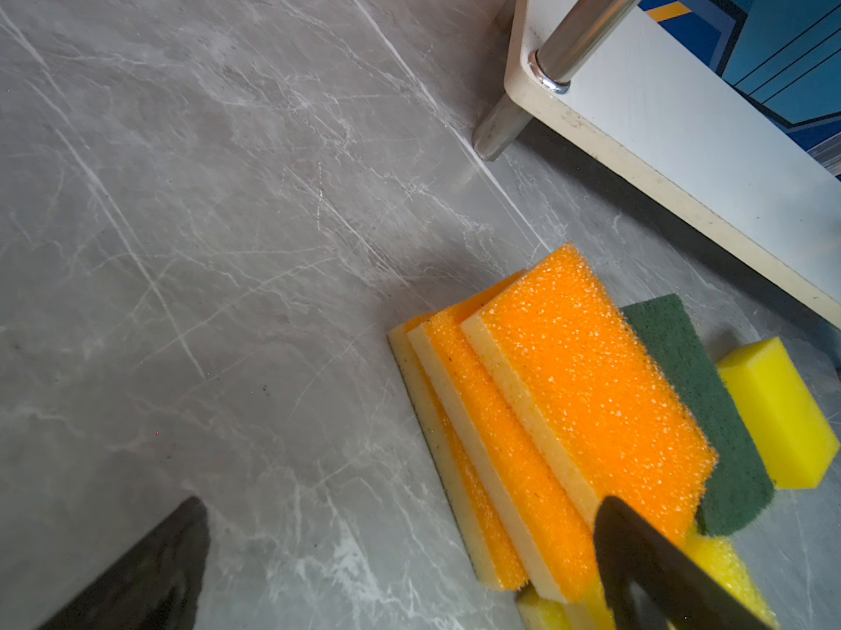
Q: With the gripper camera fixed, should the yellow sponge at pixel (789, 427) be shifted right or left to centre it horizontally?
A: left
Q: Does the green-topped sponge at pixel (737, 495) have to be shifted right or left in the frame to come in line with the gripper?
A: left
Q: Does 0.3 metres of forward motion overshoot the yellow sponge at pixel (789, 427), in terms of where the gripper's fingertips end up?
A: yep
